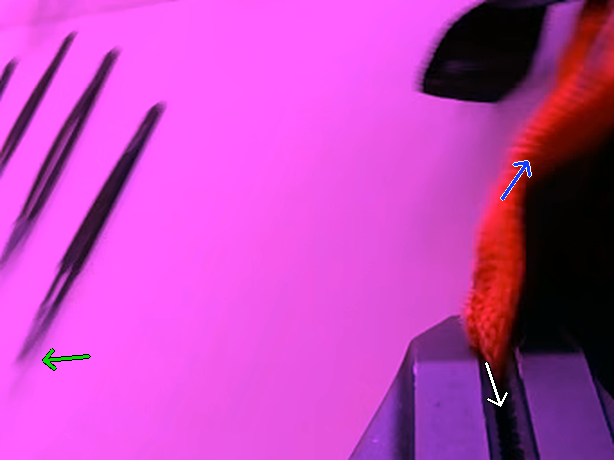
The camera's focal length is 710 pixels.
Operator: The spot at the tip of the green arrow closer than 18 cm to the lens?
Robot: No
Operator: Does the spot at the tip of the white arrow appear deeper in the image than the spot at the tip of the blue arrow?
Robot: No
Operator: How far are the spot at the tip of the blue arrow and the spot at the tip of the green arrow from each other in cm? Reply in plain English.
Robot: The 3D distance between the spot at the tip of the blue arrow and the spot at the tip of the green arrow comes to 21.5 cm.
